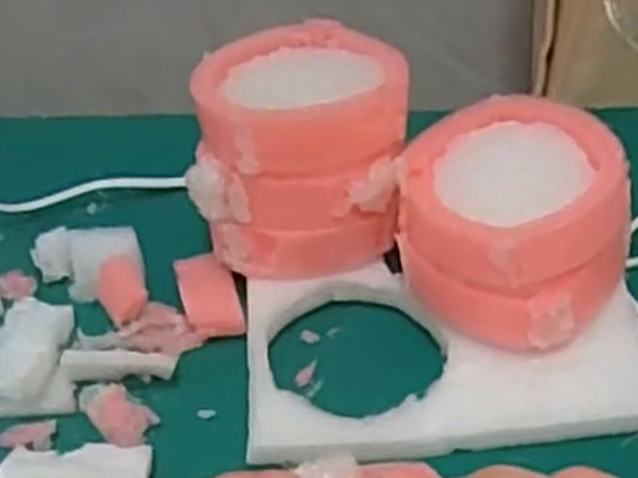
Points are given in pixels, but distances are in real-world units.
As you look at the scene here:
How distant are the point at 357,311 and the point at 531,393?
9.8 cm

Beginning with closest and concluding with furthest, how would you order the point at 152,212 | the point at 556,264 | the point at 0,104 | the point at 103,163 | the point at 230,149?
the point at 556,264 < the point at 230,149 < the point at 152,212 < the point at 103,163 < the point at 0,104

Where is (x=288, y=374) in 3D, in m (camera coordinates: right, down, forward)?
(-0.014, 0.063, 0.479)

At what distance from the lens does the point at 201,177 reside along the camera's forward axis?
489 mm

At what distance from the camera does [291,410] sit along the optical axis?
0.445 meters

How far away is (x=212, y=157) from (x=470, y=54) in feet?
1.029

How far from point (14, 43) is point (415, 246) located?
440 millimetres

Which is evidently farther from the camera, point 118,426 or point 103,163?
point 103,163

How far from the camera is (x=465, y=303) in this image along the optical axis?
453mm

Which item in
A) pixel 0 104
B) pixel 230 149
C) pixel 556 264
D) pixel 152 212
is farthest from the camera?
pixel 0 104

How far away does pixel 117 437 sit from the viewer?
45.6 cm

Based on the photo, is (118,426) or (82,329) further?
(82,329)

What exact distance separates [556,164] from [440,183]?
0.166 feet

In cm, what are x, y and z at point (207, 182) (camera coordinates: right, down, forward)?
(-5.1, -2.5, 48.7)

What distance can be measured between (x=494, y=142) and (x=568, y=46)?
0.499ft

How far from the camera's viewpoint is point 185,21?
0.752m

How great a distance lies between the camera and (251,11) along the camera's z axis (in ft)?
2.439

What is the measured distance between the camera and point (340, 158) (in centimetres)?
47.0

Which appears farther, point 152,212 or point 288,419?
point 152,212

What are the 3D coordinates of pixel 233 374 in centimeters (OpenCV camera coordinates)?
(-4.0, 6.4, 48.3)

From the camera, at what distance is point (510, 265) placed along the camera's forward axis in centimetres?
42.7

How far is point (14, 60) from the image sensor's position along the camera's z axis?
0.794 m

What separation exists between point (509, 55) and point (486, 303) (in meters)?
0.333
